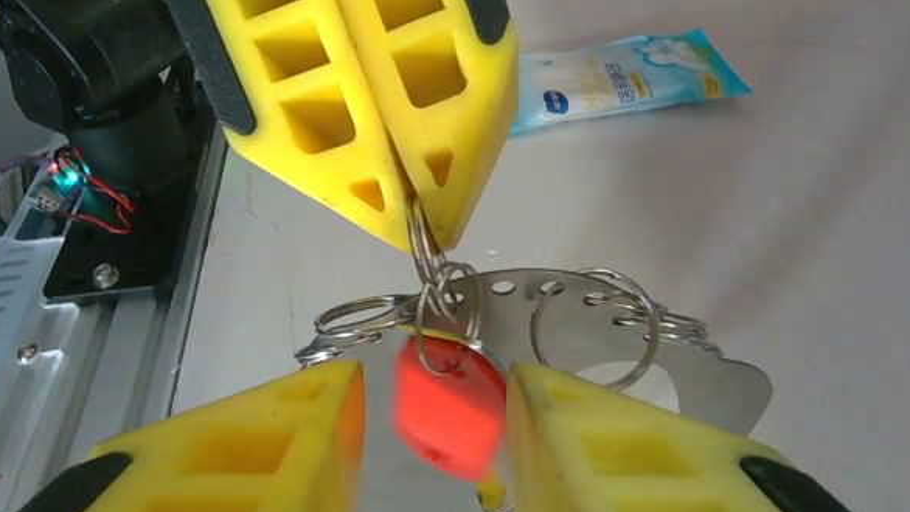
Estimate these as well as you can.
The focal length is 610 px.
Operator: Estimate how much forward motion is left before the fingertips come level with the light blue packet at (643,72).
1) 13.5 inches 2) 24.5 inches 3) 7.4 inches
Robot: 1
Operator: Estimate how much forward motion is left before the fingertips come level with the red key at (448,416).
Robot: 0.4 inches
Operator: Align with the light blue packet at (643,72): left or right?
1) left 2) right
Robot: 2
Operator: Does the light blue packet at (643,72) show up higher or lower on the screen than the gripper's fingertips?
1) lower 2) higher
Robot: 2
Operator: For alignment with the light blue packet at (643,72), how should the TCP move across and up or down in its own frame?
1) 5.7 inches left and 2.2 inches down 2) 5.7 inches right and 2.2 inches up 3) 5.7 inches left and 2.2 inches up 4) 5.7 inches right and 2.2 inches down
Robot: 4
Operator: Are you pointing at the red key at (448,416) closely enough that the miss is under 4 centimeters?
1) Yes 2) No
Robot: 1
